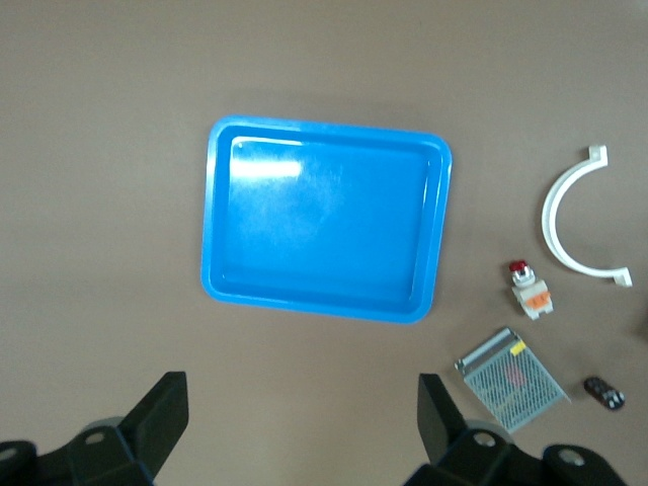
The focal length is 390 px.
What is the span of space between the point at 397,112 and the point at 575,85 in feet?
0.792

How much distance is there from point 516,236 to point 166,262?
0.519 metres

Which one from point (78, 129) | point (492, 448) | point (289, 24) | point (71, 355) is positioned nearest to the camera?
point (492, 448)

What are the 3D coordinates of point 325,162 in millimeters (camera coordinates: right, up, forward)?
(-2, 121, 560)

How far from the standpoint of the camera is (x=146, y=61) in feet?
1.817

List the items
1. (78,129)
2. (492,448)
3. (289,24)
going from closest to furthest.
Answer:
(492,448)
(289,24)
(78,129)

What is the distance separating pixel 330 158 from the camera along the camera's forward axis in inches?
22.01

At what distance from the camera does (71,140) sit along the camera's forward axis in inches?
22.68

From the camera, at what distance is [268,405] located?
2.032ft

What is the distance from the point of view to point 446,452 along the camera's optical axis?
0.362ft

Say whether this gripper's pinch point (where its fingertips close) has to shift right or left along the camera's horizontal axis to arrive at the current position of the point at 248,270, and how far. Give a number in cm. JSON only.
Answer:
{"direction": "left", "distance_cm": 10.8}

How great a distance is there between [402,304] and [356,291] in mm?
69

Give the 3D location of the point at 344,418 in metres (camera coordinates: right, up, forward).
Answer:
(0.028, -0.270, 0.616)

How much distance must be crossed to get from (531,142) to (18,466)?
605mm

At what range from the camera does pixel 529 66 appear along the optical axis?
526 mm

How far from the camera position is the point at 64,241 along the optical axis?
0.599 meters

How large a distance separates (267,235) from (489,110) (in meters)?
0.358

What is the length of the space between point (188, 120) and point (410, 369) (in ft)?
1.618

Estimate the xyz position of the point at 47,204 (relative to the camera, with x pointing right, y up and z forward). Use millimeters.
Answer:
(-426, 66, 592)

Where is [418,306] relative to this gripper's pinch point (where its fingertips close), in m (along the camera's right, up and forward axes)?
(0.139, -0.021, 0.389)

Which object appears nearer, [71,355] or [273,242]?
[273,242]

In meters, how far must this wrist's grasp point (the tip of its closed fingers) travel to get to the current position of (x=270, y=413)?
0.506

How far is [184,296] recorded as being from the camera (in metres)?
0.601

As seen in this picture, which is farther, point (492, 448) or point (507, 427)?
point (507, 427)

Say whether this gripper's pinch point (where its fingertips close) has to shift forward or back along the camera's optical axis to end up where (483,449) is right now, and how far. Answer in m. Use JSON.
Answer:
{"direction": "back", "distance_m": 0.064}

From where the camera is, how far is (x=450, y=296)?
57.9cm

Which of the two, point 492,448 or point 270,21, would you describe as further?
point 270,21
